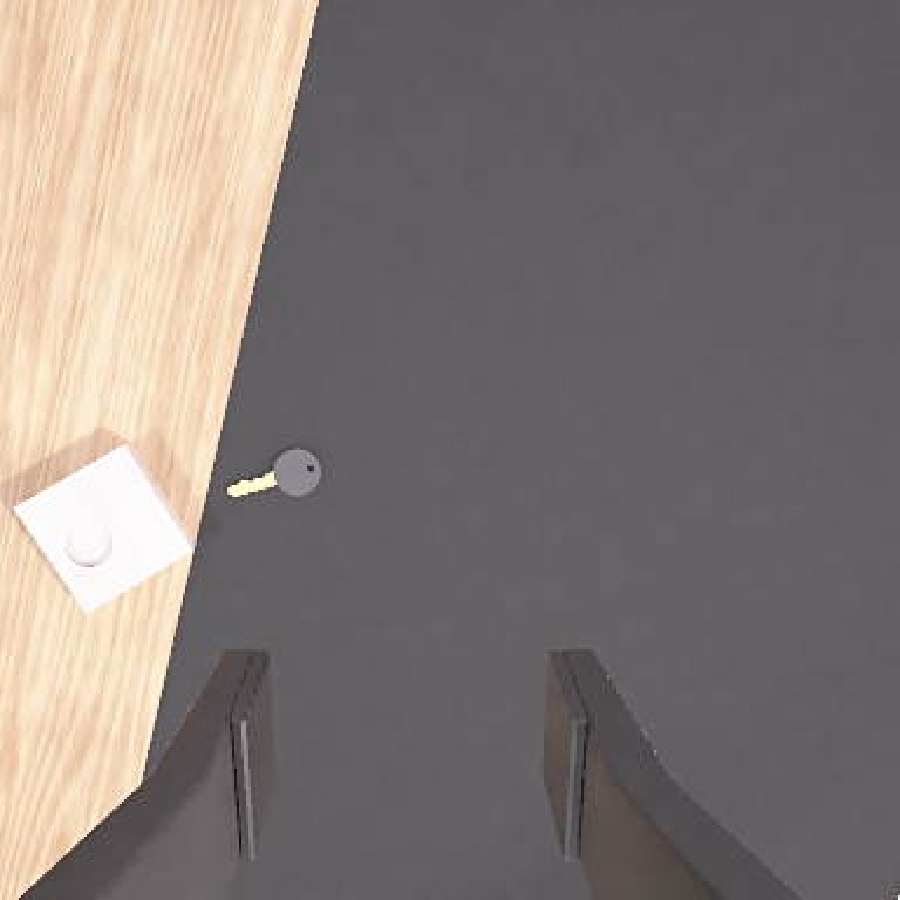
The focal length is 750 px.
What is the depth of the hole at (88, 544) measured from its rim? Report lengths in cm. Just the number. 0.3
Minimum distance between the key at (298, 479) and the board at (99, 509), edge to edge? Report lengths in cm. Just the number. 2.9
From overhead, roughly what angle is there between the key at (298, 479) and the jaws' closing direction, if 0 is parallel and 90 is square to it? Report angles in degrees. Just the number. 31
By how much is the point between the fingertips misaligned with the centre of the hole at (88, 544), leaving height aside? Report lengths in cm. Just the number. 11.7
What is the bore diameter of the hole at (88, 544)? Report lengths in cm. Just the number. 2.4
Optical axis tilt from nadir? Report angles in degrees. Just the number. 15
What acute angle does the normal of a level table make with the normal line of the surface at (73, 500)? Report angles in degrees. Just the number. 0
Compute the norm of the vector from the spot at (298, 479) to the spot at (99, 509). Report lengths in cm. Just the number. 10.2
